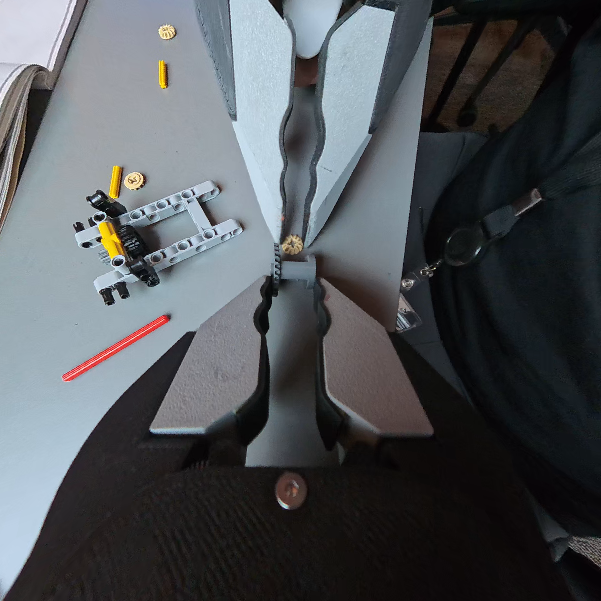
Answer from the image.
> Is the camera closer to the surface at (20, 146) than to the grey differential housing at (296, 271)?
No
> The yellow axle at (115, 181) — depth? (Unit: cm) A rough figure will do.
17 cm
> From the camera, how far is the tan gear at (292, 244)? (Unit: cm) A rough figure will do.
16 cm
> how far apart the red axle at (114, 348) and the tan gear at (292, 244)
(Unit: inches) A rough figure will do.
5 in
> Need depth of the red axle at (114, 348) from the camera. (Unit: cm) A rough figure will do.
15 cm
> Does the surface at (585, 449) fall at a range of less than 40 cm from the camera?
Yes
